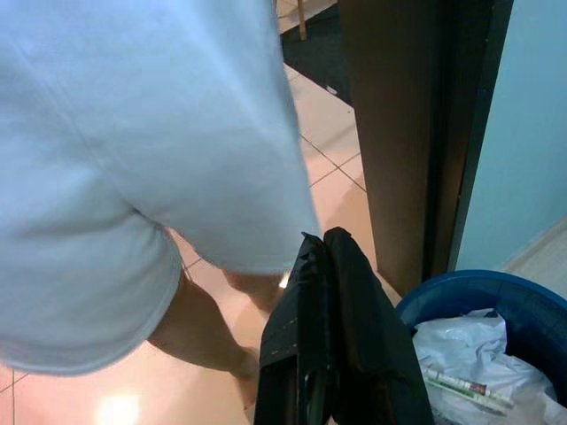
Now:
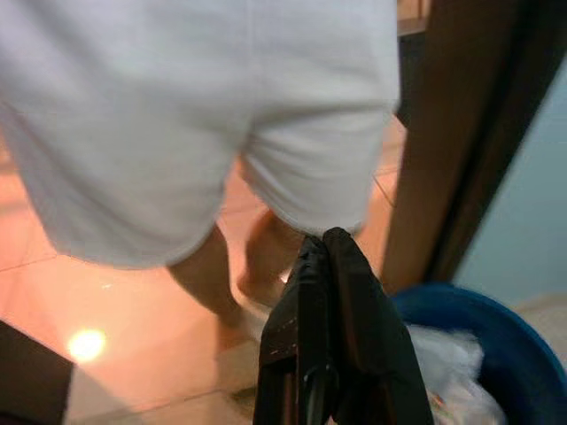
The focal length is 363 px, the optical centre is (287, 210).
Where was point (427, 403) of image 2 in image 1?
on the gripper
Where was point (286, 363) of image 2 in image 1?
on the gripper
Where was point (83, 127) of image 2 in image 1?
out of view
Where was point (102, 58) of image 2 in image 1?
out of view
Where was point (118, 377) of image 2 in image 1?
out of view
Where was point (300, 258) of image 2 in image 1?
on the gripper
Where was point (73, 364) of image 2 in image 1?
out of view
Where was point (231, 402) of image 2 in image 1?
out of view
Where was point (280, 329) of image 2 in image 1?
on the gripper
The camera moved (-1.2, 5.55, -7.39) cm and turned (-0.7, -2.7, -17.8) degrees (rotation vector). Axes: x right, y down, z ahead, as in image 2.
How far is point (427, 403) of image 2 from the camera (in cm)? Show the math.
Same point in image 1: it moves with the camera, so can't triangulate
Depth by eye ≈ 6.0 cm
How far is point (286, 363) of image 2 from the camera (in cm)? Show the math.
Same point in image 1: it moves with the camera, so can't triangulate
Depth by eye ≈ 6.8 cm
